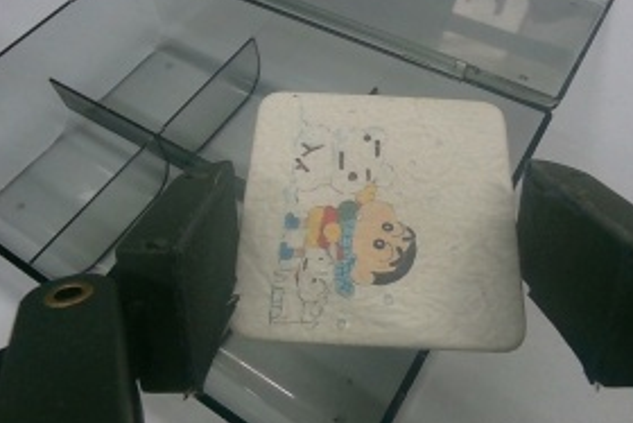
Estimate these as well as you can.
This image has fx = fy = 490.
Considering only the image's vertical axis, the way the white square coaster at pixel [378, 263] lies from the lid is down.
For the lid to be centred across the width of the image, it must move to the left.
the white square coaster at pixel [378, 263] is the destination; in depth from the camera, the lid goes closer
